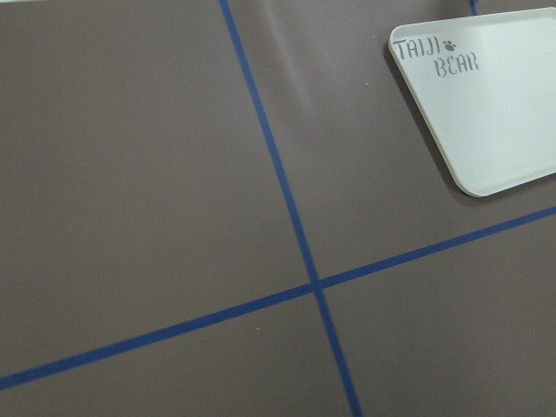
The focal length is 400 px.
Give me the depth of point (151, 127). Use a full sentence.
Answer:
Seen from the camera, point (151, 127) lies at a depth of 42.8 centimeters.
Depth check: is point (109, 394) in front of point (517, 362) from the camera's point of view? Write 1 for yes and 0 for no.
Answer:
1
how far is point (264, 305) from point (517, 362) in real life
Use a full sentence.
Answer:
Taking depth into account, point (517, 362) and point (264, 305) are 29.5 centimeters apart.
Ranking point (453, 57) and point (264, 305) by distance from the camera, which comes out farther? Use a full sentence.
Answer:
When point (453, 57) and point (264, 305) are compared by camera distance, the farther is point (453, 57).
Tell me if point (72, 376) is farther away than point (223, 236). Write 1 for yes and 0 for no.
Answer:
0
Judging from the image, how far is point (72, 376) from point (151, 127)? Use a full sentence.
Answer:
The direct distance between point (72, 376) and point (151, 127) works out to 24.8 centimeters.
